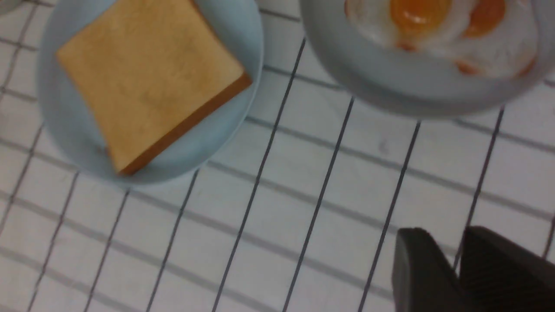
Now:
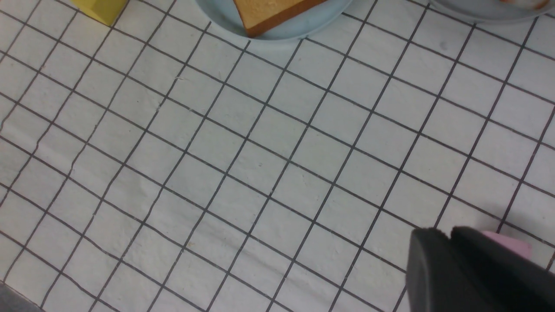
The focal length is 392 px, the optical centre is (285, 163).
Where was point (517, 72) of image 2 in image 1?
[494, 174]
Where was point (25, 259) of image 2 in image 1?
out of view
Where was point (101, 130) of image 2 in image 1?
out of view
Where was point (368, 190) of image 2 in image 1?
out of view
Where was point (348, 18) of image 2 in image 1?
[254, 126]
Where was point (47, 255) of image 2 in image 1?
out of view
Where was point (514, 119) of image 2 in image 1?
hidden
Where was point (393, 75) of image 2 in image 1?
[321, 202]
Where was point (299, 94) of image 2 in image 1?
[205, 244]
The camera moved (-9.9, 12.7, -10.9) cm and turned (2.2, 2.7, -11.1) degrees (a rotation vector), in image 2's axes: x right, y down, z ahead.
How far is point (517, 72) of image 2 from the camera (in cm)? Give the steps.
In image 1: (494, 174)
Lens distortion: small
With the camera's turn undone = (494, 174) rotated by (-2.2, -2.7, 11.1) degrees = (464, 226)
Shift in y = 226 - 72 = 154 px
Pixels from centre = 226 - 163 = 63 px
Depth = (focal length · move down - pixels from centre · move ahead) / shift = (392 · 12.7 - 63 · (-10.9)) / 154 = (4978.4 - (-686.7)) / 154 = 5665.1 / 154 = 36.8 cm
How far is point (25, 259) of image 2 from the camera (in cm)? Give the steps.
In image 1: out of view, so can't triangulate
Estimated depth ≈ 40.0 cm
